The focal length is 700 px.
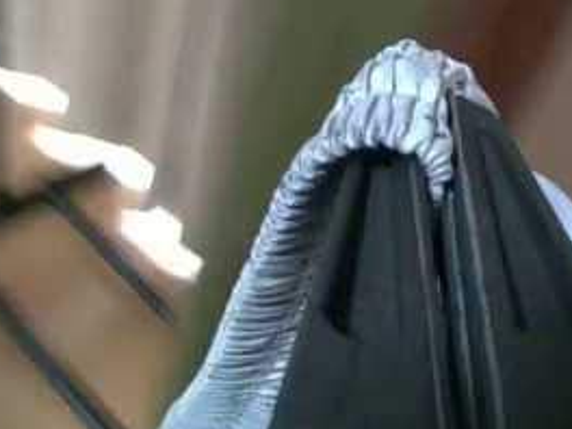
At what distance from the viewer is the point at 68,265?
101.1 centimetres

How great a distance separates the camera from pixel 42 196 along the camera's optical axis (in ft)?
3.518

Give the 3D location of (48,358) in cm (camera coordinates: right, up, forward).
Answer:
(-28.3, -17.4, 92.0)

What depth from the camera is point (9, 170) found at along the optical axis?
1093 millimetres

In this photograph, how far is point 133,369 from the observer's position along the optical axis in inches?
36.70

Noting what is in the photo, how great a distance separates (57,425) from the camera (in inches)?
34.82

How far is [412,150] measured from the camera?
0.333ft

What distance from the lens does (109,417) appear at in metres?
0.892

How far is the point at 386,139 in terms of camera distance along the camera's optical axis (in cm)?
10.2

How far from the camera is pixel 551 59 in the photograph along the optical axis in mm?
552
